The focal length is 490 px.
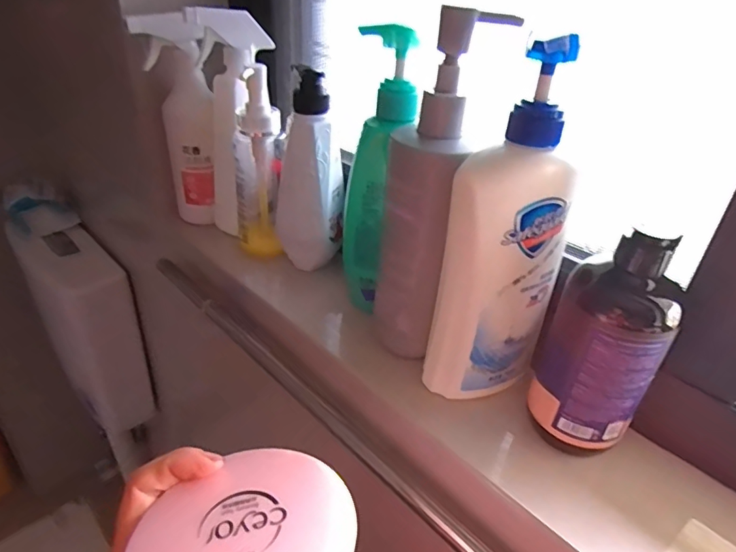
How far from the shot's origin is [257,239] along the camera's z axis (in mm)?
568

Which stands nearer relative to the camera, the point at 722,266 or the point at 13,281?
the point at 722,266

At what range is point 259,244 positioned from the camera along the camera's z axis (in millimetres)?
571

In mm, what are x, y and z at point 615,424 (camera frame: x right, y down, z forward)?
(171, 102, 336)

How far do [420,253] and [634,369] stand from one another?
16.6 centimetres

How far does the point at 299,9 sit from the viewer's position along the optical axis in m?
0.574

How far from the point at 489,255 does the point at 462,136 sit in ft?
0.307

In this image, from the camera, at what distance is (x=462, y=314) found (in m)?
0.349

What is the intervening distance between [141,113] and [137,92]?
8.8cm

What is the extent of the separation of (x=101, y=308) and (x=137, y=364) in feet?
0.459

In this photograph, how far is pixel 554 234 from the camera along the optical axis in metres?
0.331

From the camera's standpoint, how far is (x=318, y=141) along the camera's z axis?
1.544ft

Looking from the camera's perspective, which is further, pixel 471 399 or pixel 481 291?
pixel 471 399

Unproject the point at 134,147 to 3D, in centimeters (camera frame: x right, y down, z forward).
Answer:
(-49.1, -27.1, 102.4)

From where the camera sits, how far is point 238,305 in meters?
0.573

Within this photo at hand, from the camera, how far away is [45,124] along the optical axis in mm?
916

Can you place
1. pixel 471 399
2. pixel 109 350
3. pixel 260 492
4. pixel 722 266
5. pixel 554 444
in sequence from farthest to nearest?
pixel 109 350 → pixel 471 399 → pixel 554 444 → pixel 722 266 → pixel 260 492

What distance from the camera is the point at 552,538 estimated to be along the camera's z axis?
38.1 cm

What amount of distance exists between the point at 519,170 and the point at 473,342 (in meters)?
0.129

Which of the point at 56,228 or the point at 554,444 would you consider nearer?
the point at 554,444

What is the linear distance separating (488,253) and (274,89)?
413 millimetres

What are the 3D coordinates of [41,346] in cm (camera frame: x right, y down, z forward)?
(-89.2, 19.2, 133.0)

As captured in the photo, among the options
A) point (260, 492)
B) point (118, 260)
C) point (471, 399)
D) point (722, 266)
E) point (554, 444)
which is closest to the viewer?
point (260, 492)
